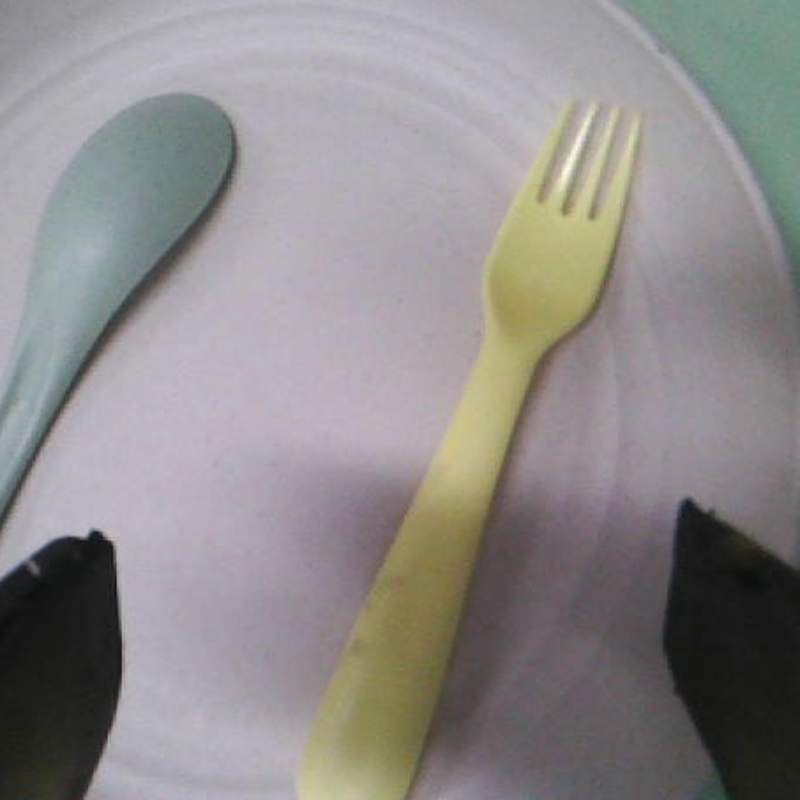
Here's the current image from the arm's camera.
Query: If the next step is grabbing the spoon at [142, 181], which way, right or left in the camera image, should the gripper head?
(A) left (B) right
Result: (A)
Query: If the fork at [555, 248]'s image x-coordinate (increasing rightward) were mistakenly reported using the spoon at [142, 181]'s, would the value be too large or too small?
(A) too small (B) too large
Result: (A)
